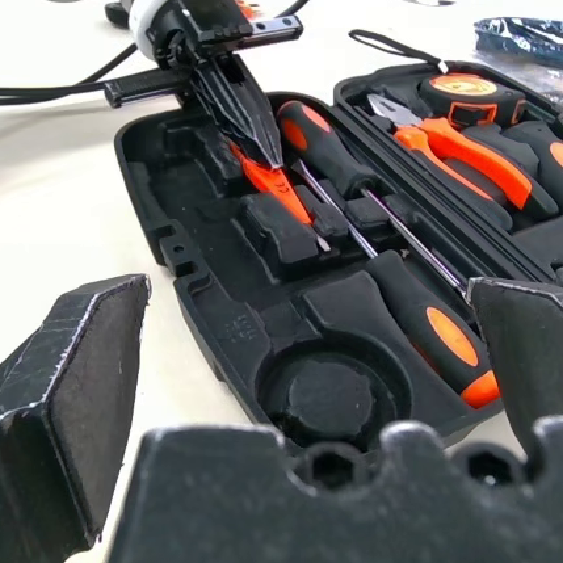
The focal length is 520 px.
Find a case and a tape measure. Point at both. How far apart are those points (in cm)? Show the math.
Case: pixel (289, 318), depth ≈ 22.0 cm
Tape measure: pixel (467, 99), depth ≈ 33.6 cm
Difference in the image plane ≈ 18.0 cm
Depth difference = 33.6 - 22.0 = 11.6 cm
Total distance = √(difference in the image plane² + depth difference²) = √(18.0² + 11.6²) = 21.4 cm
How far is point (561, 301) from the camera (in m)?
0.074
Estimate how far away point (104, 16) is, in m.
0.484
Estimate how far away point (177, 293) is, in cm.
21.0
